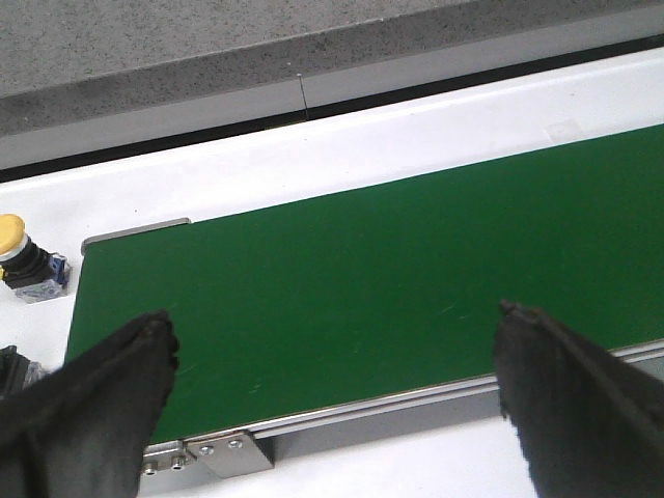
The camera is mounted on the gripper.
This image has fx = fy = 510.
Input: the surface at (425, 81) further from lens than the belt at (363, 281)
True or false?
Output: True.
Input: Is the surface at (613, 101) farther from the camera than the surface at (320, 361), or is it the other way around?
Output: The surface at (613, 101).
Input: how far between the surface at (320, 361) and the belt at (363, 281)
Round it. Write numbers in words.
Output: Six centimetres.
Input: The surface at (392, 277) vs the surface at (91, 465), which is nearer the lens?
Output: The surface at (91, 465).
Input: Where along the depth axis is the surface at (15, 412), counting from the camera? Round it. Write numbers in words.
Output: Six centimetres.
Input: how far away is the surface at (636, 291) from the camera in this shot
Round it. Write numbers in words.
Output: Twenty-nine centimetres.
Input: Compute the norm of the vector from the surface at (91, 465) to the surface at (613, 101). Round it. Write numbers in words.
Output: Fifty-two centimetres.
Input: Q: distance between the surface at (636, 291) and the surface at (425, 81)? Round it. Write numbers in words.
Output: Thirty centimetres.
